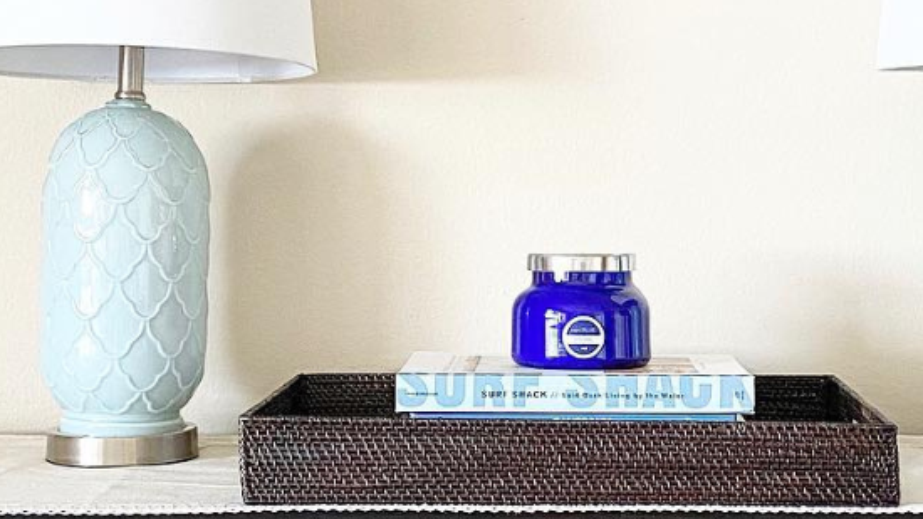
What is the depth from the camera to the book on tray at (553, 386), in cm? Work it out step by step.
Edge pixels: (395, 386), (755, 390)
True span across the view ≈ 28.1 cm
Span in the image = √((755 - 395)² + (390 - 386)²) = 360 px
Focal length ≈ 1970 px
Depth = focal length × true span / span in the image = 1970 × 28.1 / 360 = 153.8 cm
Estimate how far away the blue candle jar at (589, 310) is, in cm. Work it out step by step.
Edge pixels: (512, 312), (650, 312)
True span across the view ≈ 11.1 cm
Span in the image = 650 - 512 = 138 px
Depth = focal length × true span / span in the image = 1970 × 11.1 / 138 = 158.5 cm
